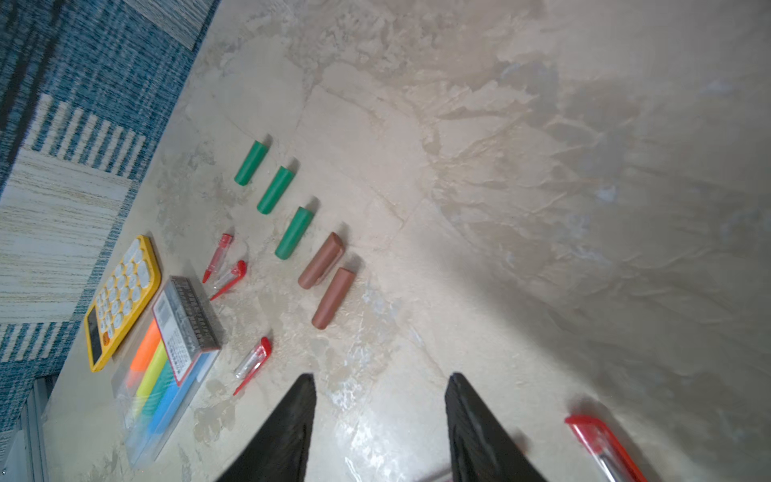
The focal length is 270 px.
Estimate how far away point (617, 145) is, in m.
0.127
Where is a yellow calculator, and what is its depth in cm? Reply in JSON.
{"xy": [132, 283], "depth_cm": 31.8}
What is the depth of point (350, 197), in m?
0.199
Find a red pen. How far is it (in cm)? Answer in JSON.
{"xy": [226, 239], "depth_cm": 25.7}
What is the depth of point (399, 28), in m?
0.205
